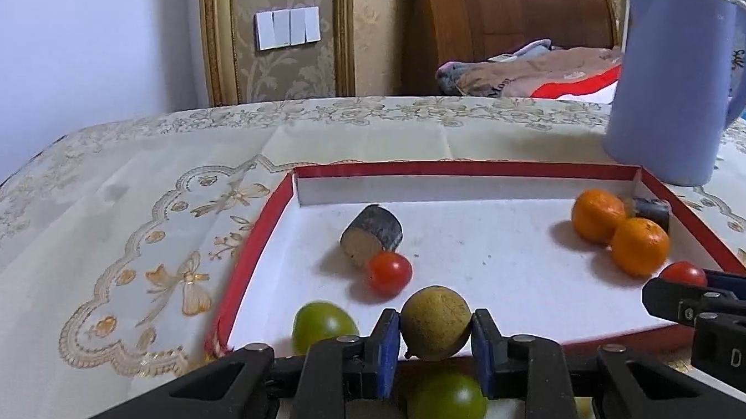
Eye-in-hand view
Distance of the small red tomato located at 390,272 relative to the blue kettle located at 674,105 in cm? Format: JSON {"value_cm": 35.3}
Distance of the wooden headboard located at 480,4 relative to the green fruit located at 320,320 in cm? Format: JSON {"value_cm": 134.5}
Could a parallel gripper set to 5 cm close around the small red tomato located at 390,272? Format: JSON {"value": true}
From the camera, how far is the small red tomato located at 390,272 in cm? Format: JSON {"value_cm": 24.0}
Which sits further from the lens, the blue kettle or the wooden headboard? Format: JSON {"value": "wooden headboard"}
